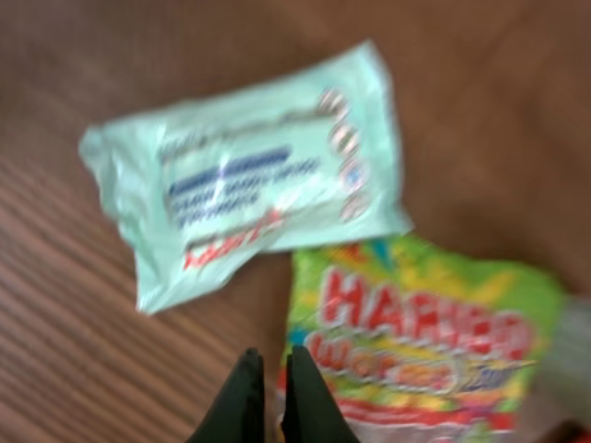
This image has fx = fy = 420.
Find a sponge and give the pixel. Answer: Sponge not visible.
How far would I have to move to get from point (312, 317) to the Haribo bag at pixel (430, 330) in a straight line? Don't use digits. Answer: Two inches.
dist point (432, 201) to point (587, 137)? Don't use digits. Answer: Four inches.
Distance from point (511, 261) to the mint-green tissue pack at pixel (253, 172)? Don't use digits. Answer: Six inches.
